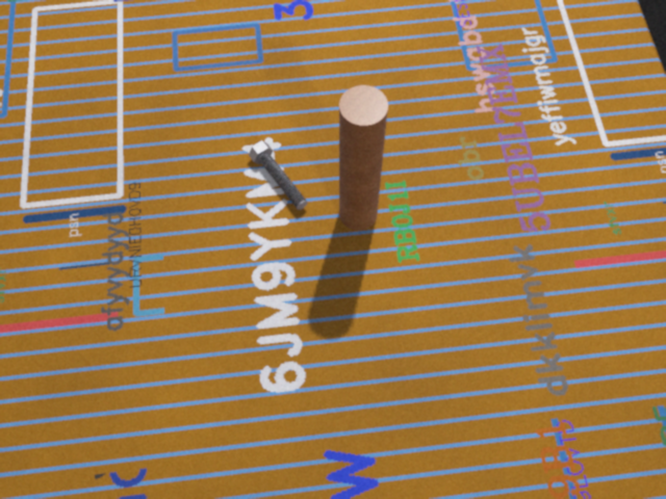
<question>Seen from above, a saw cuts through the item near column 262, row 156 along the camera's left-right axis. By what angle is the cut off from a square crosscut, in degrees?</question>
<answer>35°</answer>
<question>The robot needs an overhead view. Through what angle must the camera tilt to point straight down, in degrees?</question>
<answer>25°</answer>
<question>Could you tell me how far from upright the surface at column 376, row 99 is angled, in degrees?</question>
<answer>90°</answer>
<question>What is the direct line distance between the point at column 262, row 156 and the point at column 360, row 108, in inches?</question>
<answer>3.6 in</answer>
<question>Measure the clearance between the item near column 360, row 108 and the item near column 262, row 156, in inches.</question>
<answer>0.6 in</answer>
